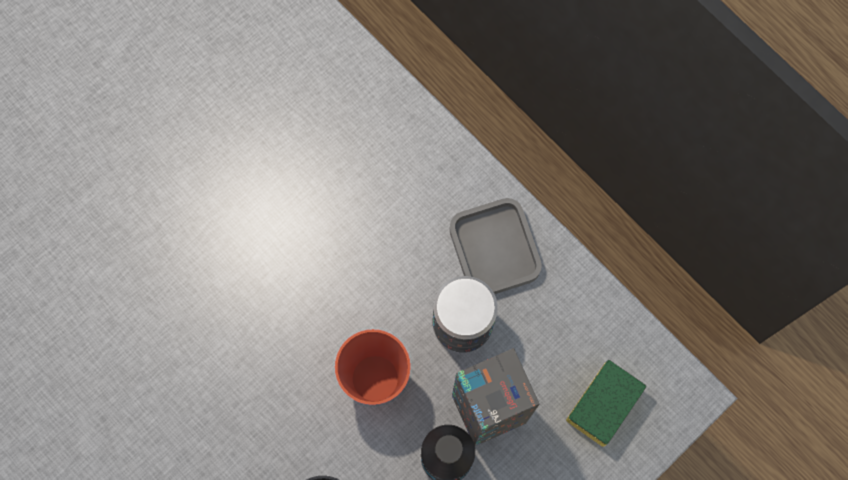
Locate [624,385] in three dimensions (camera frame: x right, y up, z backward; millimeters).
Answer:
(238, -173, -1711)

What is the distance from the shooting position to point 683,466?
244.3 centimetres

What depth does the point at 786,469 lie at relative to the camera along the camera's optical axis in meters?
2.443

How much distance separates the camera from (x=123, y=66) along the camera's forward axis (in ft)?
6.030

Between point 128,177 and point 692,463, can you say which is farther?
point 692,463

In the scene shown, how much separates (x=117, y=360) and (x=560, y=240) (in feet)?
1.846

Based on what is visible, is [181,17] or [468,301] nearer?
[468,301]

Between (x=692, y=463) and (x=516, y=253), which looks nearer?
(x=516, y=253)

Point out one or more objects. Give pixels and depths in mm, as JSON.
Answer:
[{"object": "cup", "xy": [372, 366], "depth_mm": 1748}, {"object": "sponge", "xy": [606, 403], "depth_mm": 1706}]

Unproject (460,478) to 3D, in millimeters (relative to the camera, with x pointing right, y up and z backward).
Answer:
(42, -277, -1676)

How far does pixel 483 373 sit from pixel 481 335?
0.116m

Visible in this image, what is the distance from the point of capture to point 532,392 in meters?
1.541

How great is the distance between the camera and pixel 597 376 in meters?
1.713

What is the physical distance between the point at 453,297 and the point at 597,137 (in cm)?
78.3

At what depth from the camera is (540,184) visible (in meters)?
2.555

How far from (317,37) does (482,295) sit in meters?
0.426

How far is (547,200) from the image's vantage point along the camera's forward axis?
8.359 ft

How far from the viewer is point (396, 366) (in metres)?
1.735
